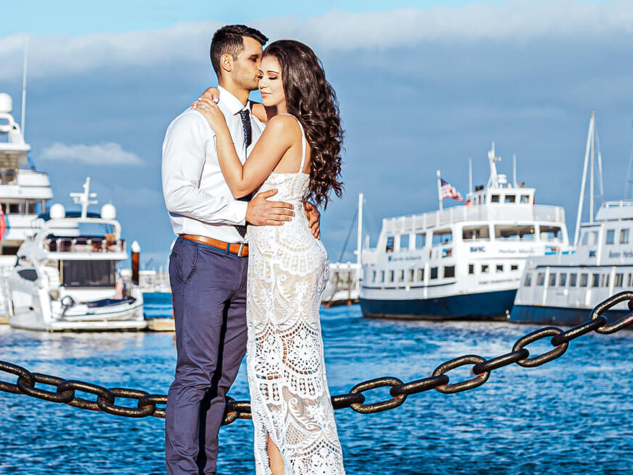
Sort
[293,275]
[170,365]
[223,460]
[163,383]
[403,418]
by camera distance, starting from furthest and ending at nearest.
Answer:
[170,365]
[163,383]
[403,418]
[223,460]
[293,275]

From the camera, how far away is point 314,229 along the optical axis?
500 centimetres

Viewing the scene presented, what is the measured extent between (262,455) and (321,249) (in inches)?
30.6

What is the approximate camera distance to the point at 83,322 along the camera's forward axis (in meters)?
51.3

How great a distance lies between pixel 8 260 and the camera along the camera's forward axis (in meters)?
59.9

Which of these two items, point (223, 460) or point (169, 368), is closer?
point (223, 460)

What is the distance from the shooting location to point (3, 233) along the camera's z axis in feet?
195

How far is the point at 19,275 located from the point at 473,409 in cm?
3214

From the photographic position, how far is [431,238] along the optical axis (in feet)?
255

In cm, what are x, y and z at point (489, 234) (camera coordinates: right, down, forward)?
(954, -19, 7408)

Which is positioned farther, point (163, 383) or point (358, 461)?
point (163, 383)

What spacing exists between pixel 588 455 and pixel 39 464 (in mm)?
6917

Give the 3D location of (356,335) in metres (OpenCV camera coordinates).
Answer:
(1.90, 4.66, 64.27)

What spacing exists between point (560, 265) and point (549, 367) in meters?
24.5

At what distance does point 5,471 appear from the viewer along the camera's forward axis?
15056 mm

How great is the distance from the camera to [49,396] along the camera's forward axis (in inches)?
202

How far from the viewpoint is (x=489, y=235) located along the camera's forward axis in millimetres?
74025

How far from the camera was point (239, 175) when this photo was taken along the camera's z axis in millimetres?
4812

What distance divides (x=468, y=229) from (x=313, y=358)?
70.8 metres

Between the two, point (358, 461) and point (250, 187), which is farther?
point (358, 461)

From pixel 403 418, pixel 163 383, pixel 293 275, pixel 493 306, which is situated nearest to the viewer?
pixel 293 275

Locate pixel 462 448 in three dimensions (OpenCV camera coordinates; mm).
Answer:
(1928, 2789, 17920)

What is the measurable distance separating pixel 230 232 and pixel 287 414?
69 centimetres
